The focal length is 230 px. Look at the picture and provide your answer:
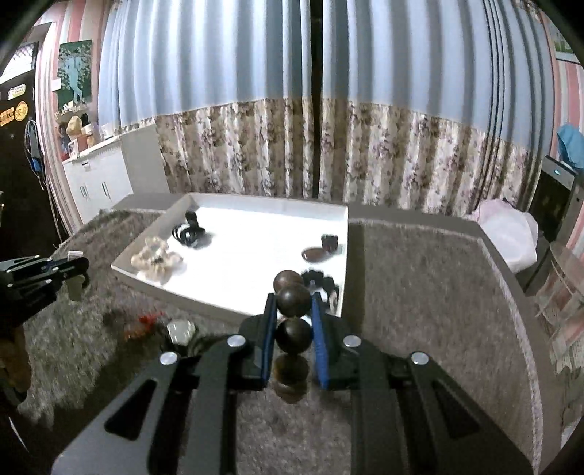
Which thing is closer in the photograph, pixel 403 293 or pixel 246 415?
pixel 246 415

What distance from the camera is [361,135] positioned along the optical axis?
1275 mm

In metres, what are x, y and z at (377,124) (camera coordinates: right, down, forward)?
(0.526, -0.726, 1.200)

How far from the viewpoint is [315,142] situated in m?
1.35

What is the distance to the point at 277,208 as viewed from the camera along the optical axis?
0.41 meters

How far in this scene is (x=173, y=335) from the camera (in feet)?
0.70

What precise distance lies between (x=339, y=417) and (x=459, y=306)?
218mm

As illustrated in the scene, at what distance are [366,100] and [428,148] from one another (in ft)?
1.73

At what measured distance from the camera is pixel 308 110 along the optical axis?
3.985ft

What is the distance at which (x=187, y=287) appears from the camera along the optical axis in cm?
28.1

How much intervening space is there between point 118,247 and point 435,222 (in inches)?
25.83

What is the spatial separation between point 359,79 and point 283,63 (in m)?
0.47

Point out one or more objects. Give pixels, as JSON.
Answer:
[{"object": "dark wooden bead bracelet", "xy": [294, 301]}]

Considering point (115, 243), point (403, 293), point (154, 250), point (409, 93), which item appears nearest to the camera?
point (403, 293)

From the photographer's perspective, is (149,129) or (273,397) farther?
(149,129)

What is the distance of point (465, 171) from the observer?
3.942ft

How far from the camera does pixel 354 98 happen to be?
44.63 inches

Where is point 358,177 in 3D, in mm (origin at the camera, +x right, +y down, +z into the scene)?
(442, -429, 1446)
